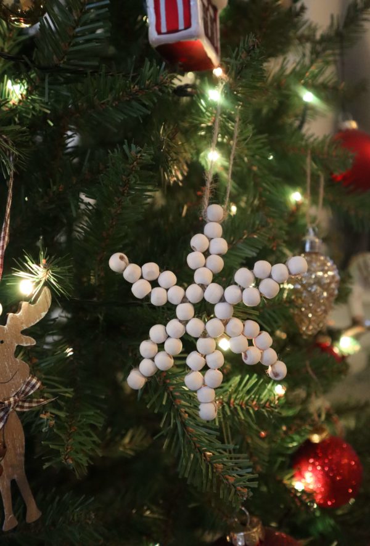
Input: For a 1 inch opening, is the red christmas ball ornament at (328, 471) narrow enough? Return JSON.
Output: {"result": false}
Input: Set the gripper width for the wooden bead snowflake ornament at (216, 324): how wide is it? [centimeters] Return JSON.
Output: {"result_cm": 11.6}
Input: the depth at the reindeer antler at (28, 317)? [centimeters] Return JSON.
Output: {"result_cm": 42.2}
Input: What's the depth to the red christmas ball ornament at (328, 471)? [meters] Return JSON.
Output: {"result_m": 0.542}
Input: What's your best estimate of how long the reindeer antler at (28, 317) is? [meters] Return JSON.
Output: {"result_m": 0.034}
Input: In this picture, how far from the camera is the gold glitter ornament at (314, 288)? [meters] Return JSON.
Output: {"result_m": 0.561}
